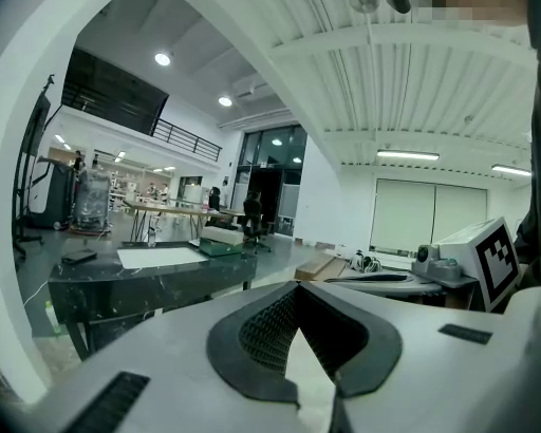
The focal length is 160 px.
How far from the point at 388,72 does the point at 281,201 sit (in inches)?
187.44

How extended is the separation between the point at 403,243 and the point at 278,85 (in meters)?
4.793

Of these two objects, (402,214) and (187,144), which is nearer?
(402,214)

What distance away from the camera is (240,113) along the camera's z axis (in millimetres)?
6124

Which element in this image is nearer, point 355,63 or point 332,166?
point 355,63

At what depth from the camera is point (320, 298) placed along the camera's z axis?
7.9 centimetres

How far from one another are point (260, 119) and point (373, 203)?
528.1 centimetres

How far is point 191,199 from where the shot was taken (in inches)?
265.98

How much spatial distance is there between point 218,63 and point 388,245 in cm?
746.9

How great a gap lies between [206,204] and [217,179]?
5969 millimetres

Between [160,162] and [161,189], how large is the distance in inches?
42.82

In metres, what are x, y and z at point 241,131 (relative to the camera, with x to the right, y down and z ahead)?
(-1.389, -3.788, 6.618)

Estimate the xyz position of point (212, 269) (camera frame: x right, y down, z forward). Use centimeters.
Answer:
(-28.3, 26.0, 75.9)

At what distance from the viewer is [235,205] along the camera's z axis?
6623 mm

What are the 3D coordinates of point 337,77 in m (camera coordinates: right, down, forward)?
(0.776, -1.724, 1.439)

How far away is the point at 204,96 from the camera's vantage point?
16.938 feet

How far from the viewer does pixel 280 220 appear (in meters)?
5.584

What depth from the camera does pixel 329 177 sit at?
4528 millimetres

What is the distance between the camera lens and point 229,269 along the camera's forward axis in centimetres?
84.8

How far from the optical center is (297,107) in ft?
6.289

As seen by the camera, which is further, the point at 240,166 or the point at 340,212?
the point at 240,166

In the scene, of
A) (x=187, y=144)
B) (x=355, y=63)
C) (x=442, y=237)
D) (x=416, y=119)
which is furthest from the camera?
(x=187, y=144)

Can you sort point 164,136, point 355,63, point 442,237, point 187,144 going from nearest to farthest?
point 355,63 < point 442,237 < point 164,136 < point 187,144
